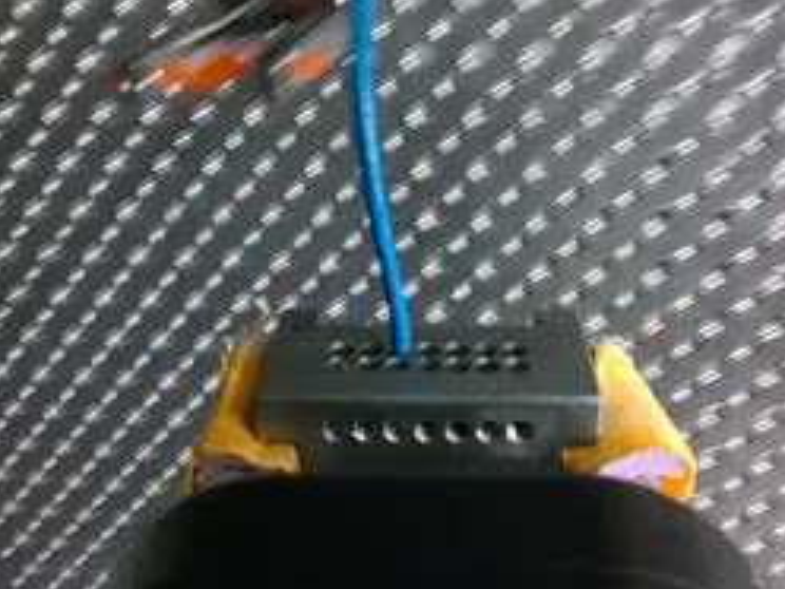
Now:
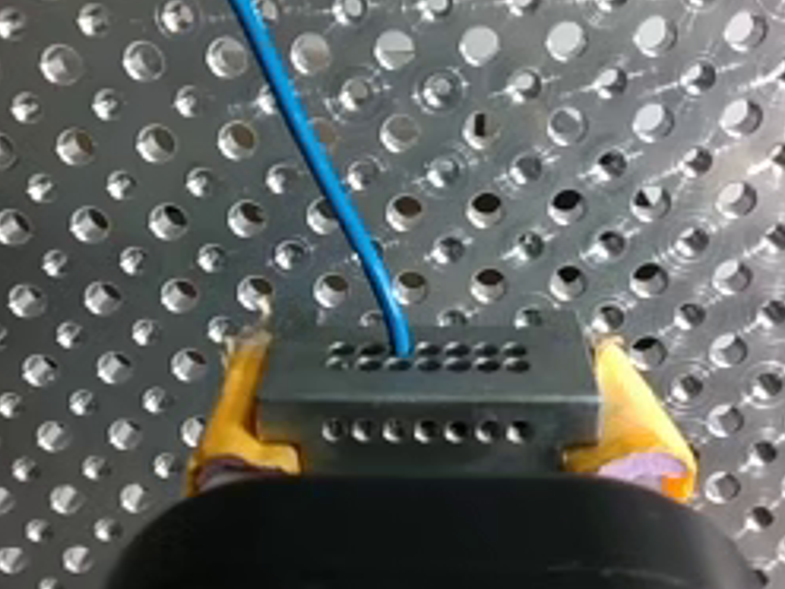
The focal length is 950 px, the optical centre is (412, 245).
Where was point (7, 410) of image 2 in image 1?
hidden
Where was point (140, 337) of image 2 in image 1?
hidden
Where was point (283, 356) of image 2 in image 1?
on the gripper
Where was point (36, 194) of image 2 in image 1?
hidden
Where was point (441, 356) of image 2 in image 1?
on the gripper
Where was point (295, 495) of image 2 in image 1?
on the gripper
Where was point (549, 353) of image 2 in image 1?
on the gripper
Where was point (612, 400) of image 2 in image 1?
on the gripper
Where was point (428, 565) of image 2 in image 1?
on the gripper
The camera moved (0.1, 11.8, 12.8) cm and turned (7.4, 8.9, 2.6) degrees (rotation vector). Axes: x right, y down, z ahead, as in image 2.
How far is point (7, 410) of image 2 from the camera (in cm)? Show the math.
In image 1: hidden, so can't triangulate
Estimated depth ≈ 26.2 cm
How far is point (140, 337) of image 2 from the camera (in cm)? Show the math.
In image 1: hidden, so can't triangulate
Estimated depth ≈ 25.2 cm
